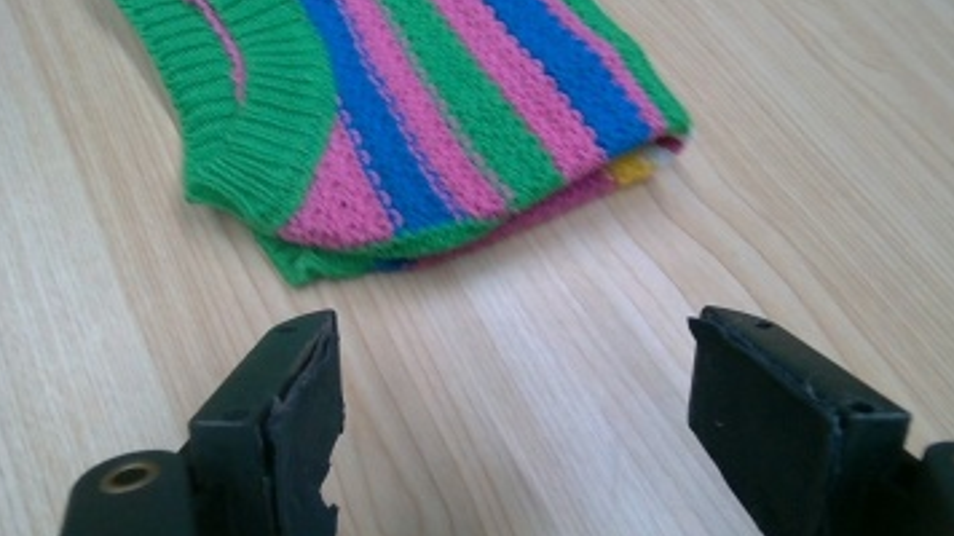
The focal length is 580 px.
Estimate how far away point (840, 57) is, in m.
0.226
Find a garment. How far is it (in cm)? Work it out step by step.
Position in the image: (411, 113)
Opposite edges: (183, 134), (684, 134)
Apparent size = 684 − 183 = 501 px
Physical size ≈ 13.7 cm
Distance = focal length × physical size ÷ apparent size = 580 × 13.7 ÷ 501 = 15.9 cm
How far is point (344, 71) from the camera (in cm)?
16.0
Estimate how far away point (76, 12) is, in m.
0.173
